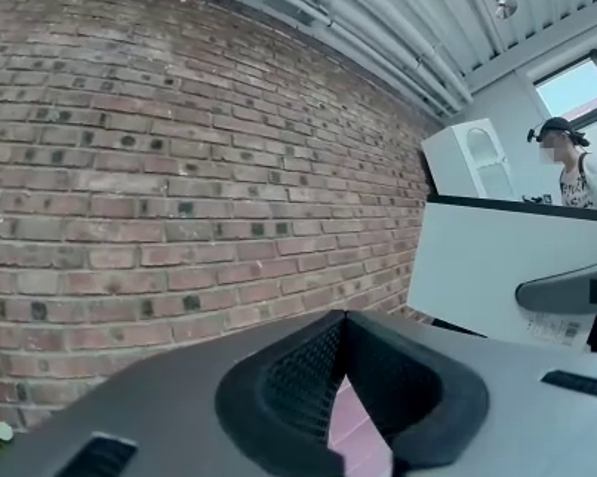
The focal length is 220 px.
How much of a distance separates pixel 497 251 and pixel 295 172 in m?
0.702

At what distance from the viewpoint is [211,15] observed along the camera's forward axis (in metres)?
0.700

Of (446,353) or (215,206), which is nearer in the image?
(446,353)

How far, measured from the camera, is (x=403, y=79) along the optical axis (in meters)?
1.379

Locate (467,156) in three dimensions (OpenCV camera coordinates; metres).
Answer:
(1.045, -0.496, 1.077)

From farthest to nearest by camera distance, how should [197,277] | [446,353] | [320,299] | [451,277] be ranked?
[320,299] > [197,277] > [451,277] > [446,353]

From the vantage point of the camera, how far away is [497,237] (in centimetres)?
16.5

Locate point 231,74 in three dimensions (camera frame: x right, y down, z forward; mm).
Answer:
(-282, -599, 719)

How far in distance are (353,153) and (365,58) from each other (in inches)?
35.82

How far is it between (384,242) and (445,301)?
0.791 metres

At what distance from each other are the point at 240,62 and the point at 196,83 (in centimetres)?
24.0

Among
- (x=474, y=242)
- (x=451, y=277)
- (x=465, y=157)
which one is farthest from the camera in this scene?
(x=465, y=157)

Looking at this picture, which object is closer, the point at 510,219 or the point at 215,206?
the point at 510,219

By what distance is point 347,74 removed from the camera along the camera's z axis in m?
1.138

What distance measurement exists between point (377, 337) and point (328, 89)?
1225 mm

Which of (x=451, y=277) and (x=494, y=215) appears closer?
(x=494, y=215)

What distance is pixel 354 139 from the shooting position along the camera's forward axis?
101.9 cm

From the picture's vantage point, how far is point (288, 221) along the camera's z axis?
734 mm

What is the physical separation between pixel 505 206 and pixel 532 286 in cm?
8.1

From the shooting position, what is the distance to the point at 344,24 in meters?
0.948

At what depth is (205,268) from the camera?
58.0 cm

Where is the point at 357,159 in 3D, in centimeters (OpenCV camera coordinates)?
(27.6, -37.8, 99.5)

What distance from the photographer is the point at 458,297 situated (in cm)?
19.6
